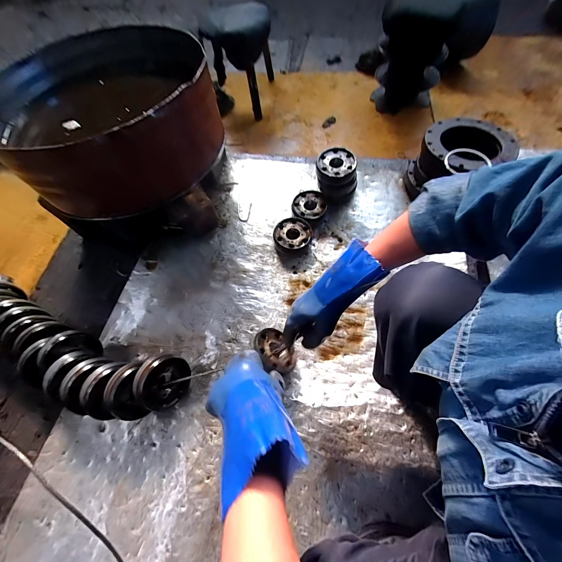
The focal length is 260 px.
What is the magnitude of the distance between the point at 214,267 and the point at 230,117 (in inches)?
25.55

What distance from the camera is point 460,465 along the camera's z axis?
0.21 m

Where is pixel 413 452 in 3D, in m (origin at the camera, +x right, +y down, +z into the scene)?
(0.287, 0.370, 0.558)

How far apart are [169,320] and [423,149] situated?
0.88 meters

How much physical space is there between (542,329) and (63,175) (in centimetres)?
79.2

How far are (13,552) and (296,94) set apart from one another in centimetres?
151.2

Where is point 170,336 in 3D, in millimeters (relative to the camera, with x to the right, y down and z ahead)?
(-299, 151, 707)

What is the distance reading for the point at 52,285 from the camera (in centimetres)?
79.8

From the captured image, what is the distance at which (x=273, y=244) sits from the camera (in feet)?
2.68

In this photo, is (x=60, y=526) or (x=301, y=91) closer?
(x=60, y=526)

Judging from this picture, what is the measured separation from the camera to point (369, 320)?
2.334 ft

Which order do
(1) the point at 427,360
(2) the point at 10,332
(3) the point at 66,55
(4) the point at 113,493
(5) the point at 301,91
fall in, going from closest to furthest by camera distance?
(1) the point at 427,360 < (4) the point at 113,493 < (2) the point at 10,332 < (3) the point at 66,55 < (5) the point at 301,91

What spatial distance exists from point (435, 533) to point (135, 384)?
568 millimetres

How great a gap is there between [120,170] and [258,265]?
403mm

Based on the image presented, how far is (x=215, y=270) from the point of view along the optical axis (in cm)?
78.0

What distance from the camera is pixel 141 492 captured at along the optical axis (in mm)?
559

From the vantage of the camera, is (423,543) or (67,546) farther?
(67,546)

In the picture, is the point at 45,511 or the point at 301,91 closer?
the point at 45,511

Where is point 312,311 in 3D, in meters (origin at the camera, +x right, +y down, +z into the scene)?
(0.054, 0.052, 0.440)

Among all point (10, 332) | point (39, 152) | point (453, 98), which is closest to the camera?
point (39, 152)

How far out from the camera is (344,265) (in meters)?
0.42

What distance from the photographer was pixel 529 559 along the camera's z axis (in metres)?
0.17

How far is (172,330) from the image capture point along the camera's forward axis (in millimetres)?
711
